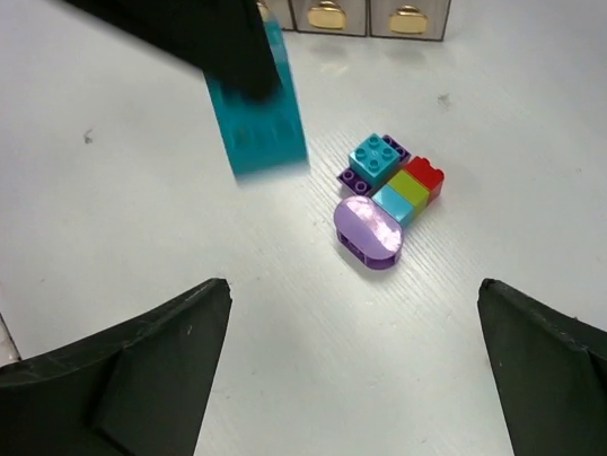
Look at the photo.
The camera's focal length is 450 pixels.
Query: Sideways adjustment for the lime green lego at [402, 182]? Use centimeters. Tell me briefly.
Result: Should be 4.1 cm right.
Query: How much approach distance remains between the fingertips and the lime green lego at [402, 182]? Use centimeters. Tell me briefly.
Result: Estimated 18.9 cm.
